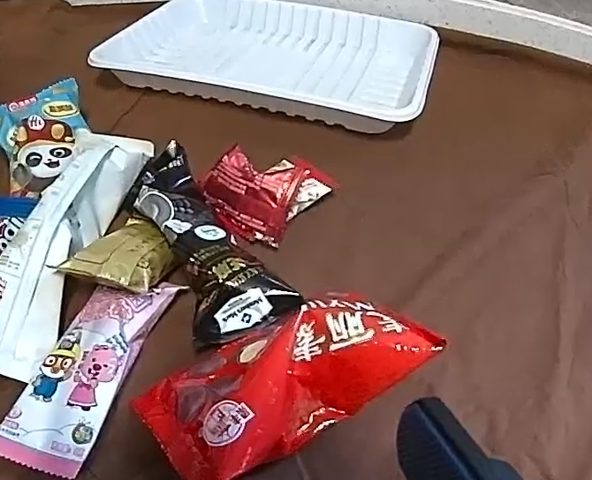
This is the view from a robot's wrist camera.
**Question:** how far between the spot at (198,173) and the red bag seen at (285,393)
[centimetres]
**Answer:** About 18.9 cm, straight-line.

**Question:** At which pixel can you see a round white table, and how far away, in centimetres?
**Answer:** This image doesn't seem to have a round white table in it.

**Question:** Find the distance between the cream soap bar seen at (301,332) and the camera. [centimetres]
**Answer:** I can't tell, because I don't see any cream soap bar.

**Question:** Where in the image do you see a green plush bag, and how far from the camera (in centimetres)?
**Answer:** I don't see a green plush bag.

